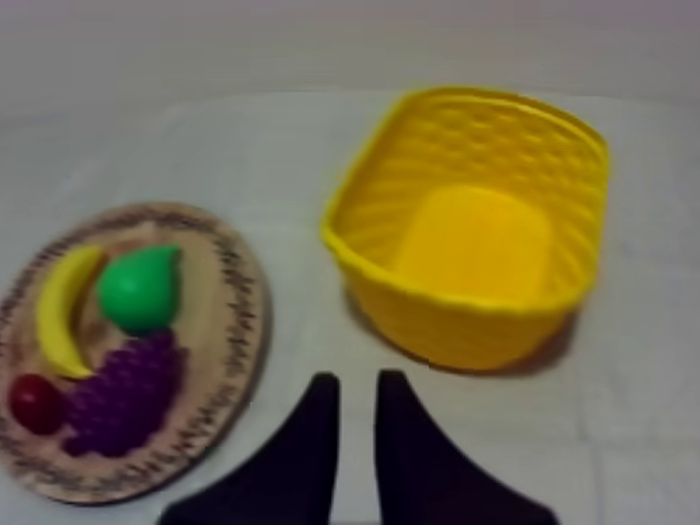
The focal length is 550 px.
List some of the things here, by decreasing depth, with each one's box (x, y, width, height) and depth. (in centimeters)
- yellow basket: [323, 88, 286, 283]; 48.4 cm
- yellow banana: [36, 246, 67, 132]; 44.2 cm
- green pear: [98, 244, 82, 91]; 41.4 cm
- red apple: [7, 374, 57, 62]; 36.0 cm
- purple grape bunch: [63, 330, 123, 128]; 34.6 cm

